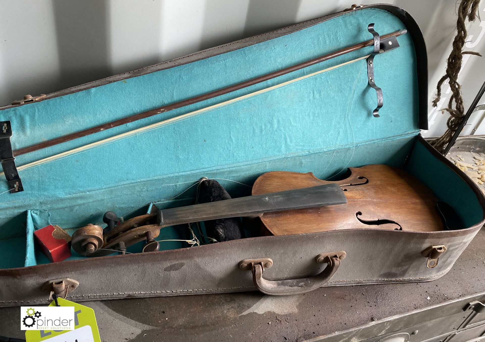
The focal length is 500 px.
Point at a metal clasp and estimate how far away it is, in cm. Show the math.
Position in the image: (60, 287)
Edge pixels: (43, 290), (78, 284)
Apparent size = sqrt((78 - 43)**2 + (290 - 284)**2) = 36 px
Real size ~ 4.9 cm
Depth = focal length * real size / apparent size = 500 * 4.9 / 36 = 68.1 cm
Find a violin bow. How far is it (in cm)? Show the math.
Position in the image: (202, 96)
Edge pixels: (16, 154), (406, 32)
Apparent size = sqrt((406 - 16)**2 + (154 - 32)**2) = 409 px
Real size ~ 68.0 cm
Depth = focal length * real size / apparent size = 500 * 68.0 / 409 = 83.1 cm
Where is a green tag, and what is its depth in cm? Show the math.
Position in the image: (73, 335)
Edge pixels: (25, 338), (95, 321)
Apparent size = sqrt((95 - 25)**2 + (338 - 321)**2) = 72 px
Real size ~ 9.6 cm
Depth = focal length * real size / apparent size = 500 * 9.6 / 72 = 66.7 cm
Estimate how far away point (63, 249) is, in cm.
78.4
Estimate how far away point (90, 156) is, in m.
0.806
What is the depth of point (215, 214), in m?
0.777
